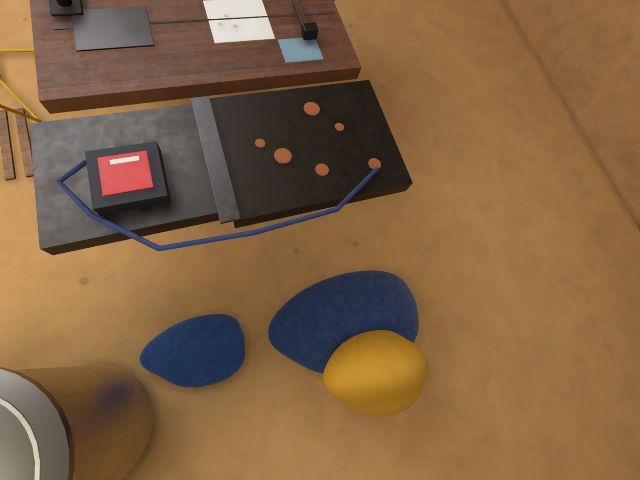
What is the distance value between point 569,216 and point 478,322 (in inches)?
50.02

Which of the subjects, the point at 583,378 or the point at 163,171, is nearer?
the point at 163,171

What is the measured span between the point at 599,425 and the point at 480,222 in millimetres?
1499

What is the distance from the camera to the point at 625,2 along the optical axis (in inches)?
98.35

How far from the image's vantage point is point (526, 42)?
3279mm

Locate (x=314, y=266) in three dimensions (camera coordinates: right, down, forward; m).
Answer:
(-0.036, 0.171, 2.150)

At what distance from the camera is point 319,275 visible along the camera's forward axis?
7.011 ft

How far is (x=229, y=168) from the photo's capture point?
138.7cm

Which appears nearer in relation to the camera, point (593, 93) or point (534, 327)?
point (534, 327)

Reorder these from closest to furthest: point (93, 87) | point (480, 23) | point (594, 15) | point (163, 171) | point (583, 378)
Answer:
point (163, 171) → point (93, 87) → point (583, 378) → point (594, 15) → point (480, 23)

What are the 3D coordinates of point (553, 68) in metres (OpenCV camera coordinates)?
(2.173, -1.596, 3.097)

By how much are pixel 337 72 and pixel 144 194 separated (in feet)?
3.69

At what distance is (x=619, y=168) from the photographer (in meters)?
2.78

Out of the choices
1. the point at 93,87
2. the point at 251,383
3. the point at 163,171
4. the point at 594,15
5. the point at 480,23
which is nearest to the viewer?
the point at 163,171

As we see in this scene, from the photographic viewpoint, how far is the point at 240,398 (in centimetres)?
183.1

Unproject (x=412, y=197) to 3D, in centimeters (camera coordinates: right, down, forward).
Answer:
(68.2, -31.4, 245.5)

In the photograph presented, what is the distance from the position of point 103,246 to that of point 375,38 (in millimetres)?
2700

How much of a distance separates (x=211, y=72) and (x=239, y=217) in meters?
0.76

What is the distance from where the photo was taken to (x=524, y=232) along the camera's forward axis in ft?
8.32

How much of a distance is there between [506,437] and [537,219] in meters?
1.58

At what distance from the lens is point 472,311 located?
2.25m

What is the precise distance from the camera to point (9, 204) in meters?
1.94

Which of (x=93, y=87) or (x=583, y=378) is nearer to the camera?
(x=93, y=87)
